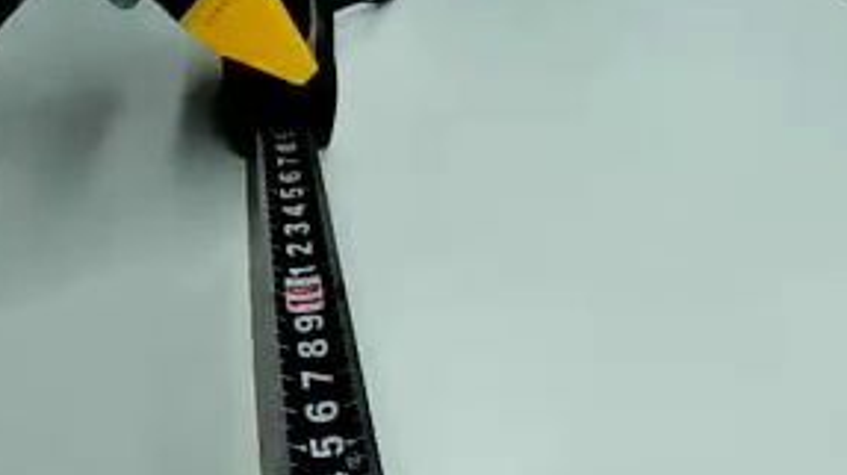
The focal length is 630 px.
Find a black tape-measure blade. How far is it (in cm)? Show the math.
Location: (320, 444)
Opposite edges: (265, 412), (361, 392)
Size in the image = √((361 - 265)² + (412 - 392)²) = 98 px
True size ≈ 2.4 cm
Distance = focal length · true size / size in the image = 630 · 2.4 / 98 = 15.4 cm
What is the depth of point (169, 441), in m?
0.162
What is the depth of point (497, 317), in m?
0.194
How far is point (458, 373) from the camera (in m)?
0.179
